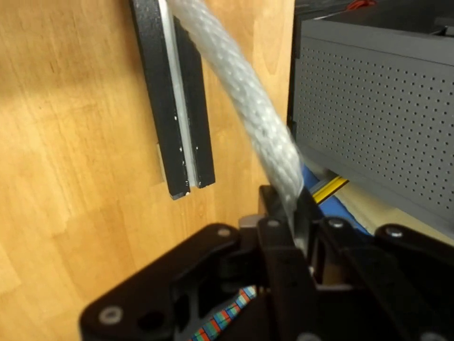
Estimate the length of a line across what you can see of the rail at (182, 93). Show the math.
Actual span: about 6.8 cm
Opposite edges: (149, 100), (204, 89)
Apparent span = sqrt((204 - 149)^2 + (100 - 89)^2) = 56 px
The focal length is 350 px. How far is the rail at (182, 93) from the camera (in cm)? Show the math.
Distance = focal length * actual span / apparent span = 350 * 6.8 / 56 = 42.5 cm
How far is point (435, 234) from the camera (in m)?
1.059
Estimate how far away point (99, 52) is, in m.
0.398
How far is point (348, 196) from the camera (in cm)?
128.1
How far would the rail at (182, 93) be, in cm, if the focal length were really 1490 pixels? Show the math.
Distance = focal length * actual span / apparent span = 1490 * 6.8 / 56 = 180.9 cm
